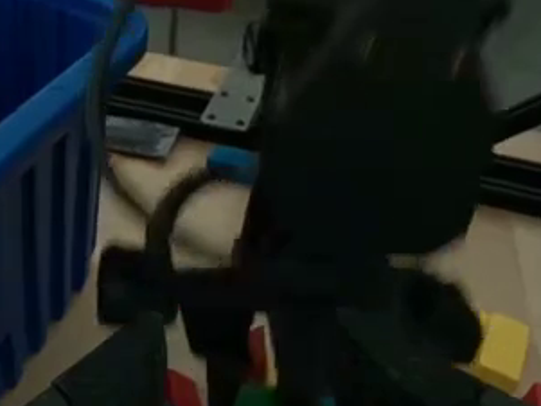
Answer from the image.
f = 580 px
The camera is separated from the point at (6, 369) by 33 cm.
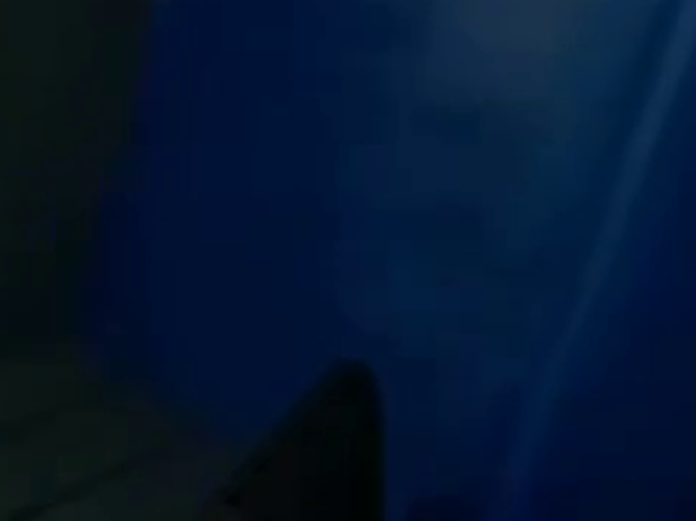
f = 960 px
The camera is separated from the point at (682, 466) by 7 cm.
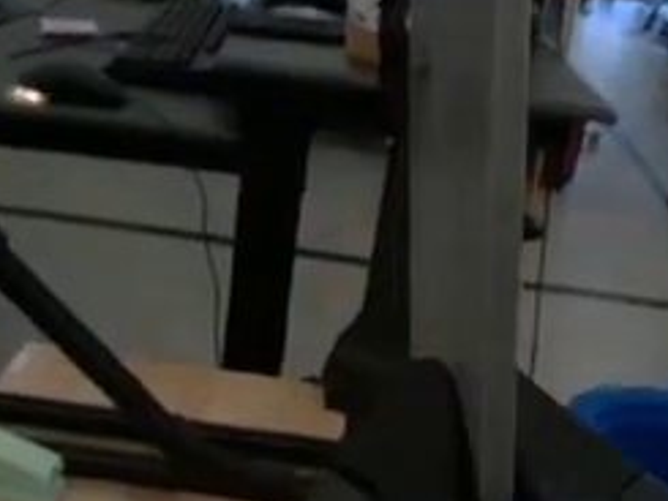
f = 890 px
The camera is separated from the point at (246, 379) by 86 cm.
